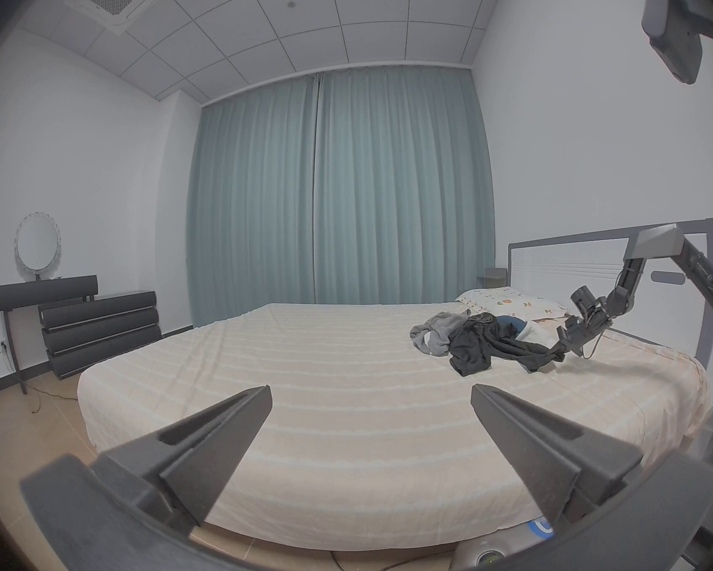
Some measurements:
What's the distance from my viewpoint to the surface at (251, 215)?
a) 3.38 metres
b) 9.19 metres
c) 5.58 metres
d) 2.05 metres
d) 2.05 metres
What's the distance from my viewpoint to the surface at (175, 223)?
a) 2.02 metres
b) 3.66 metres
a) 2.02 metres
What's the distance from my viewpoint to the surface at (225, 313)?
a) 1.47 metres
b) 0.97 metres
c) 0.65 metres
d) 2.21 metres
d) 2.21 metres
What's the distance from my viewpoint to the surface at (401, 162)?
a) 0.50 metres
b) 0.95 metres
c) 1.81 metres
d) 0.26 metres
c) 1.81 metres
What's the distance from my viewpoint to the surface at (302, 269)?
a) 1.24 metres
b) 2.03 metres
b) 2.03 metres
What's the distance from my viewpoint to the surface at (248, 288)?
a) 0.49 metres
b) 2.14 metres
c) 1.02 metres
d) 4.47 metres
b) 2.14 metres
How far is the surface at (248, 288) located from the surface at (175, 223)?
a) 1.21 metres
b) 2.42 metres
a) 1.21 metres
